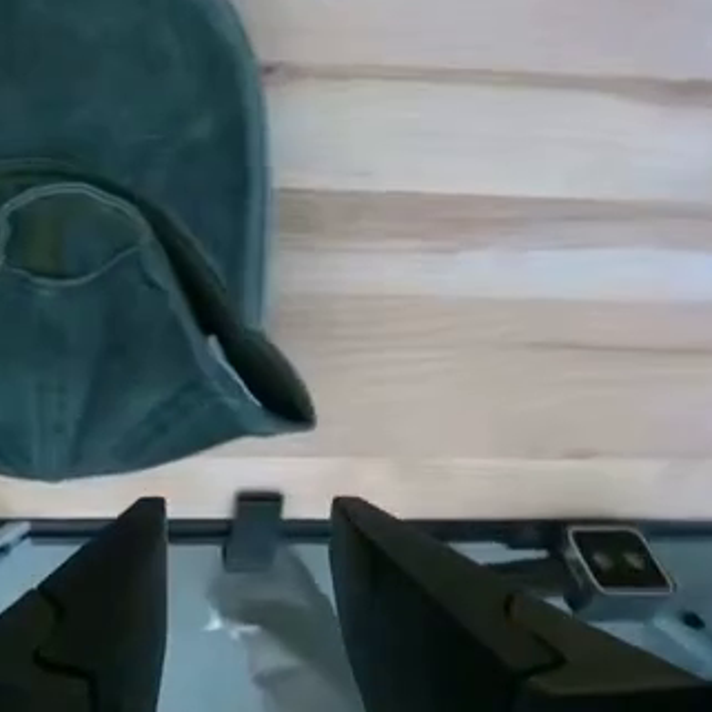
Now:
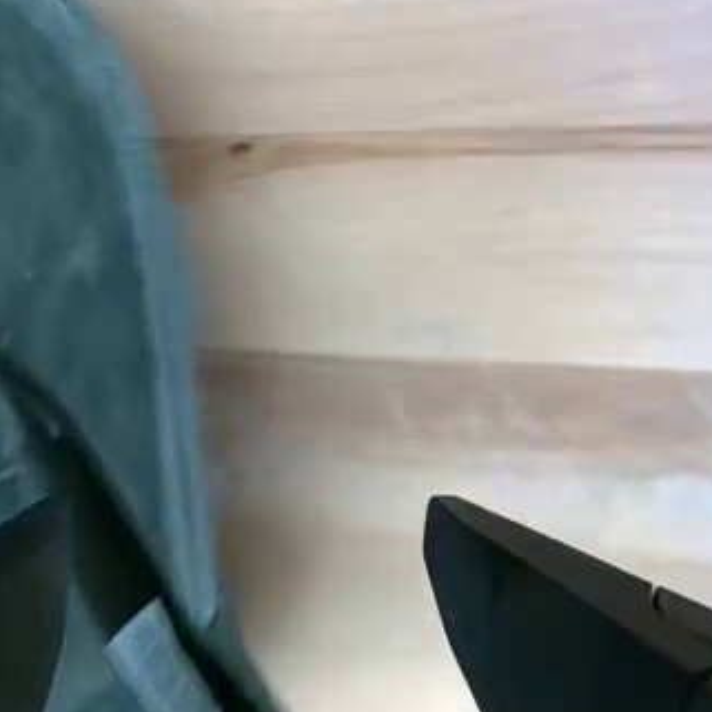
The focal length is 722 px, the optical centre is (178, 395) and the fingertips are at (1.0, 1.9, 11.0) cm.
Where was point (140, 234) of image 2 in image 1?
[253, 118]
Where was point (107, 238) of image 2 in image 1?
[221, 119]
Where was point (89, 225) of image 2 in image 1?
[208, 111]
